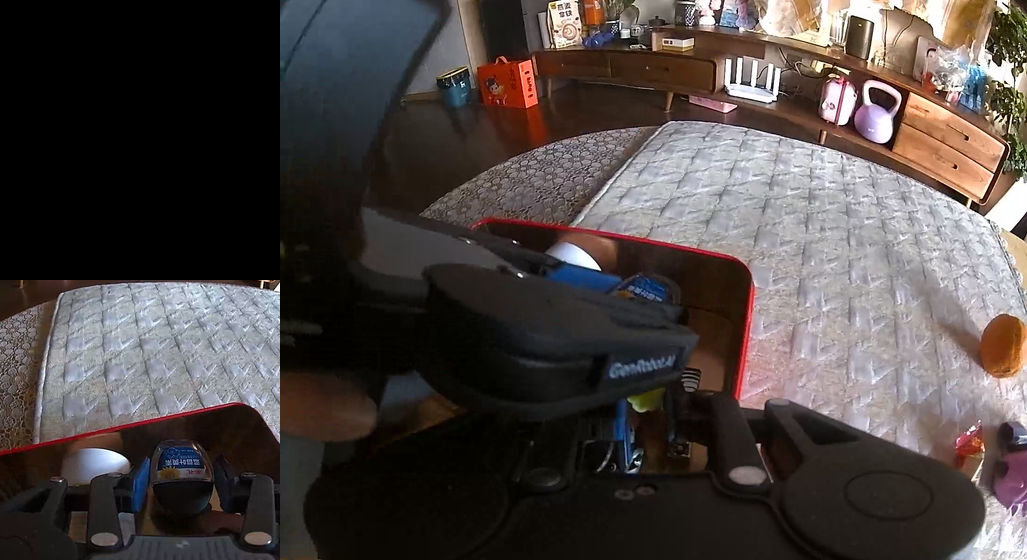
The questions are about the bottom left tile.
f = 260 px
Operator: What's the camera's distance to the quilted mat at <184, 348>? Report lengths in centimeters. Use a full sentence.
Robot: The quilted mat at <184, 348> appears at a camera distance of 29.7 centimeters.
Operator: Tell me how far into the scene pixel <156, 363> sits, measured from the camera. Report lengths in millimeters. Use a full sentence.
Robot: From the lens, pixel <156, 363> is about 278 millimeters away.
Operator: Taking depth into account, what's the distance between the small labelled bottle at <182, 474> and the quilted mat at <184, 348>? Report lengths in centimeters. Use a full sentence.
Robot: The direct distance between the small labelled bottle at <182, 474> and the quilted mat at <184, 348> works out to 19.9 centimeters.
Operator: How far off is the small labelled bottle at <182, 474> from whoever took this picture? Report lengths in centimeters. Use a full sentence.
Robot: The range from the camera to the small labelled bottle at <182, 474> is 13.6 centimeters.
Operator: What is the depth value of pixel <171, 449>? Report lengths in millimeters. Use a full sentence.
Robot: From the viewpoint of this photo, pixel <171, 449> is 153 millimeters away.
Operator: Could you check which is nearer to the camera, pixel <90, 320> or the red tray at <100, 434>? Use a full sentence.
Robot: Pixel <90, 320> and the red tray at <100, 434> differ in depth, and the closer of them is the red tray at <100, 434>.
